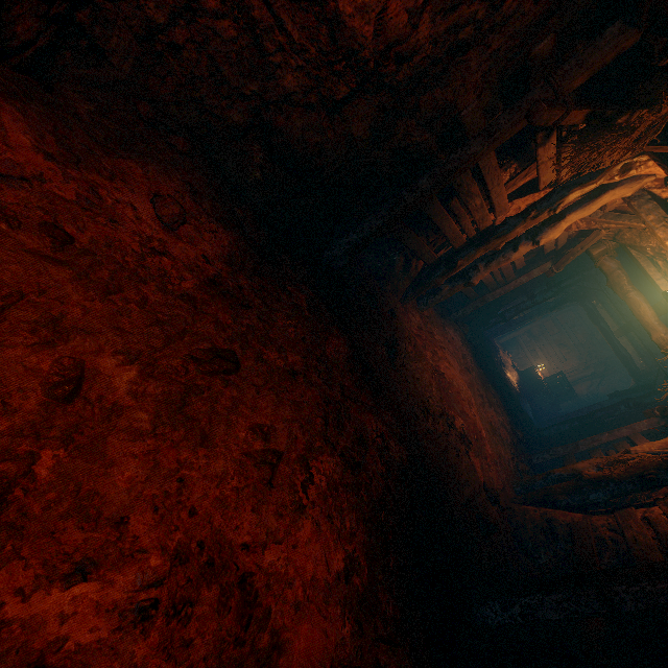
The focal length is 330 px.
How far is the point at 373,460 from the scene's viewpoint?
8.95 ft

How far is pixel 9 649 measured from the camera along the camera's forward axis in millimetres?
1021

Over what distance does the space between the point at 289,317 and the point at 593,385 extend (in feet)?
67.8

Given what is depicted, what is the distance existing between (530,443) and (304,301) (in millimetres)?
9706

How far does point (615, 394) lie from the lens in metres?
12.3

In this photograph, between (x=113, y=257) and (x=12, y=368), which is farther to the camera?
(x=113, y=257)

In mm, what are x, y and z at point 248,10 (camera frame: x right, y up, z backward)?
(-627, 2382, -2463)

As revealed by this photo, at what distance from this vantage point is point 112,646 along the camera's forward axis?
1.16 m

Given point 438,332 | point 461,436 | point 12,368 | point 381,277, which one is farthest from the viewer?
point 438,332

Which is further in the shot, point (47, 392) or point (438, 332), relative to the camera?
point (438, 332)

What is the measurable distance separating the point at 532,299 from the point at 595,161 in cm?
853

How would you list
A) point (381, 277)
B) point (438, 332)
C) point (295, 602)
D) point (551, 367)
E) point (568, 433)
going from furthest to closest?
point (551, 367) → point (568, 433) → point (438, 332) → point (381, 277) → point (295, 602)

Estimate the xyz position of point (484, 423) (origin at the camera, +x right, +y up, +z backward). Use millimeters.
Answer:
(3306, -1956, -7320)

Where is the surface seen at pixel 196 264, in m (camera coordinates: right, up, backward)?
(-1.01, 0.51, -2.47)

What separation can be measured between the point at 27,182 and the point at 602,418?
13703 millimetres

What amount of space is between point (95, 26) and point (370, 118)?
7.69 ft

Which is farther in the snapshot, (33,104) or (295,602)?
(33,104)

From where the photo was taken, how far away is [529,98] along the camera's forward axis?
3.38 meters

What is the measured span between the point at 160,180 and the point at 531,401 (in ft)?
57.4

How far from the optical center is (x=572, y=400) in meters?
18.2

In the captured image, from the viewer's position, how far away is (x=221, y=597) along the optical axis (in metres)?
1.45

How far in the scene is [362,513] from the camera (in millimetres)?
2328

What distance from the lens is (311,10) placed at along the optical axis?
8.24ft
